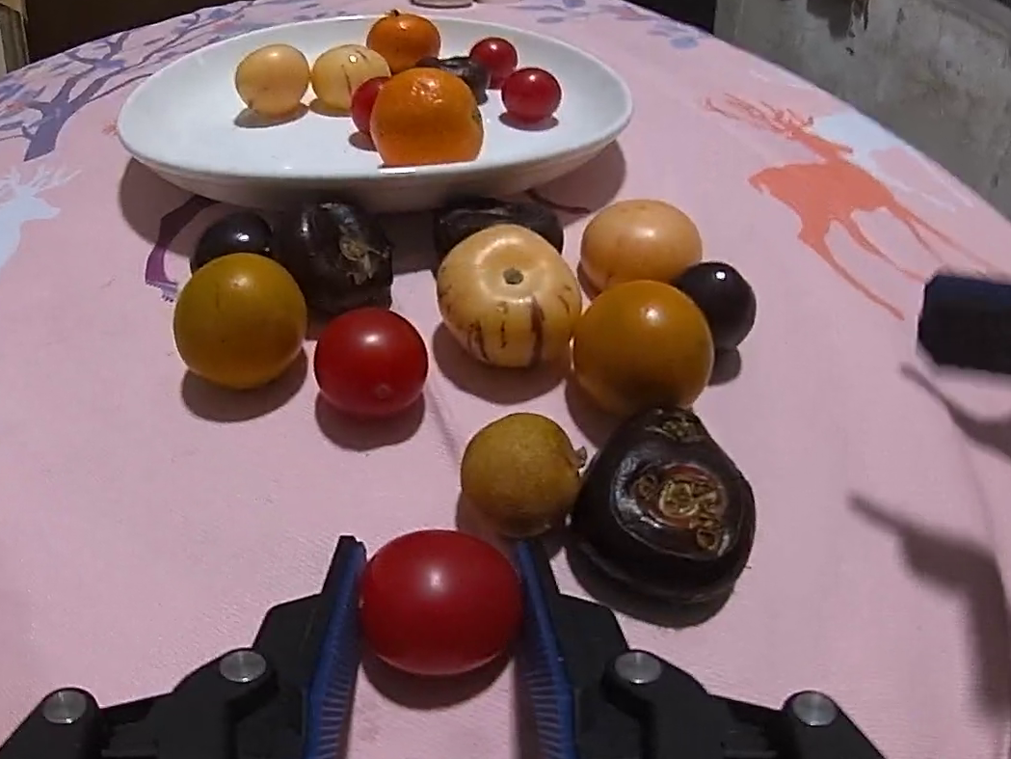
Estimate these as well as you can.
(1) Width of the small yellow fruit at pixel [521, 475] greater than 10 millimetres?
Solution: Yes
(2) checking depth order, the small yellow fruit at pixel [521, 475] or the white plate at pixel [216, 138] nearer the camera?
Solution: The small yellow fruit
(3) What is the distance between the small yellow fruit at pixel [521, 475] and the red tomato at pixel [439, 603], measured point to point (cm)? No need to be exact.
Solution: Around 4 centimetres
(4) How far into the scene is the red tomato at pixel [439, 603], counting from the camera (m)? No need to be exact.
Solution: Around 0.10 metres
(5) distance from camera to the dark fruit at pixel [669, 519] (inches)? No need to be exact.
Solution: Around 5 inches
